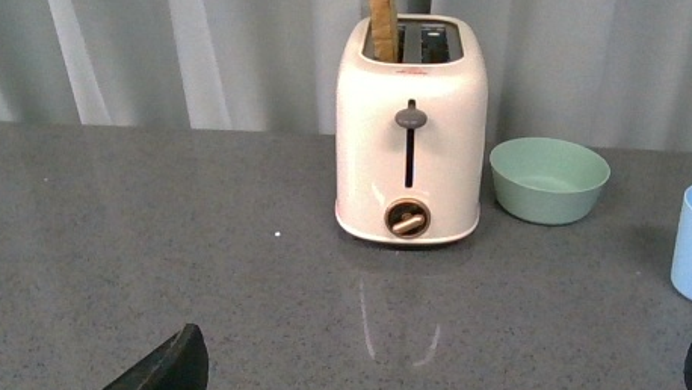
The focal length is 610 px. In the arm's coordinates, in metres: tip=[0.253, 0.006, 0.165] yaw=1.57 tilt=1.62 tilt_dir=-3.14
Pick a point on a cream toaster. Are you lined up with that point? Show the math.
Cream toaster: at (407, 130)
Going straight down, the gripper lands: below the picture
Error right in the picture ≈ 0.009 m
Error up in the picture ≈ 0.376 m
Picture right, in the arm's axes = (cos(yaw), sin(yaw)) = (cos(1.57), sin(1.57)) = (0.001, 1.000)
Picture up, in the arm's axes = (-sin(yaw), cos(yaw)) = (-1.000, 0.001)
Move = error right · picture right + error up · picture up = 0.009 · (0.001, 1.000) + 0.376 · (-1.000, 0.001) = (-0.376, 0.009) m
Target = tip + move = (0.253, 0.006) + (-0.376, 0.009) = (-0.123, 0.015) m
Distance to move = √((-0.376)² + 0.009²) = 0.376 m
Lined up (within 0.02 m)? 0.376 ≥ 0.02, so no
